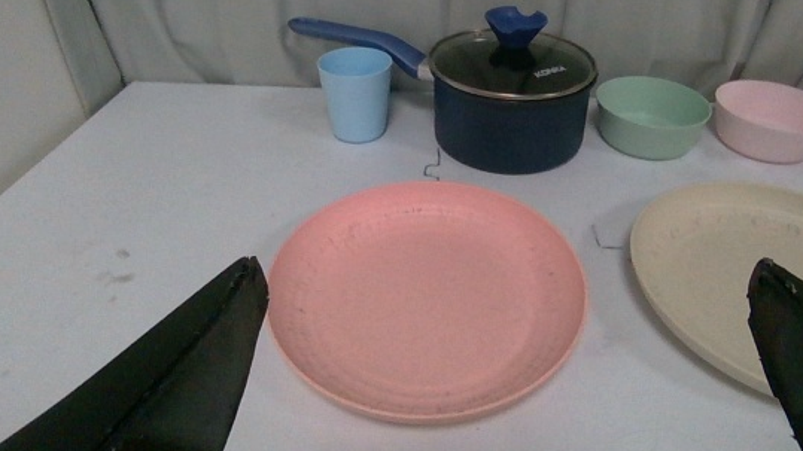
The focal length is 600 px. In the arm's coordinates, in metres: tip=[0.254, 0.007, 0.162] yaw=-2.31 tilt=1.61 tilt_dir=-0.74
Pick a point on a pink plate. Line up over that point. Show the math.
Pink plate: pixel (429, 301)
Spot straight below the gripper: below the picture
Gap right in the picture ≈ -0.006 m
Gap up in the picture ≈ 0.256 m
Picture right, in the arm's axes = (cos(yaw), sin(yaw)) = (cos(-2.31), sin(-2.31)) = (-0.674, -0.739)
Picture up, in the arm's axes = (-sin(yaw), cos(yaw)) = (0.739, -0.674)
Move = gap right × picture right + gap up × picture up = -0.006 × (-0.674, -0.739) + 0.256 × (0.739, -0.674) = (0.193, -0.168) m
Goal = tip + move = (0.254, 0.007) + (0.193, -0.168) = (0.447, -0.161) m
Distance to move = √(0.193² + (-0.168)²) = 0.256 m
Lined up already (within 0.02 m)? 0.256 ≥ 0.02, so no
